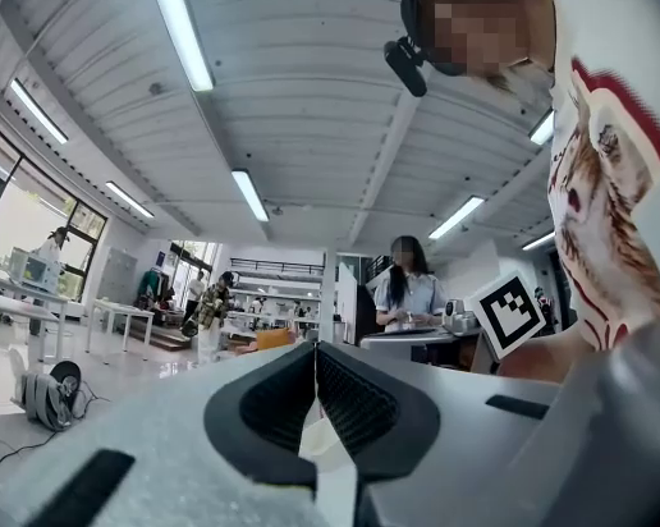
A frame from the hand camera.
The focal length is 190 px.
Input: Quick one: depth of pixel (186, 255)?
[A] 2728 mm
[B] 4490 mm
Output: [B] 4490 mm
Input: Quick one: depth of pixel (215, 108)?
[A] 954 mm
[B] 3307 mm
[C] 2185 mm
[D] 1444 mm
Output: [D] 1444 mm
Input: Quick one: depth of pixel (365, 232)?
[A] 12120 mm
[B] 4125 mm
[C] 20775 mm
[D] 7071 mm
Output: [B] 4125 mm
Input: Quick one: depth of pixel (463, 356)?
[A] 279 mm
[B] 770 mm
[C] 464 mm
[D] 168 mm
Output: [D] 168 mm
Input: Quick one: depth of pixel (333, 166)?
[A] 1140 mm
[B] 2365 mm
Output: [B] 2365 mm
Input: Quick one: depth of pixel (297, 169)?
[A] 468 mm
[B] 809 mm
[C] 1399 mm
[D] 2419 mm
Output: [D] 2419 mm
